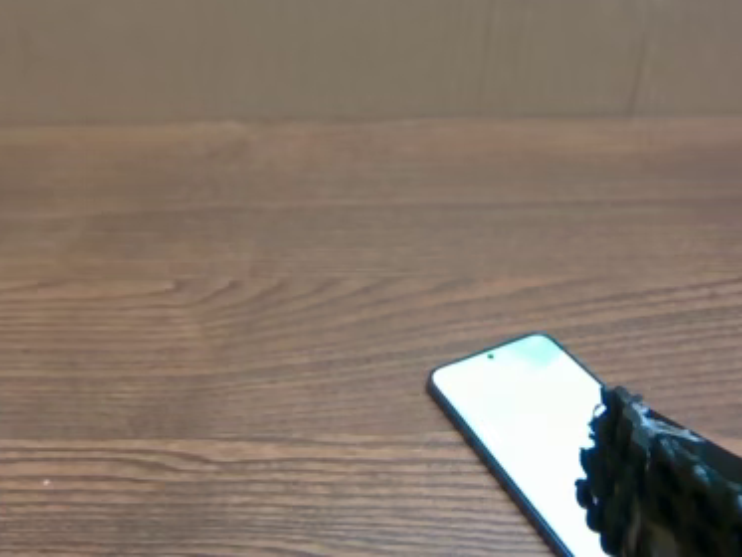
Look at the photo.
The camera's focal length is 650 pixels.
What lateral correction lines the TCP up with the phone at x=516, y=394? 4.2 inches to the right
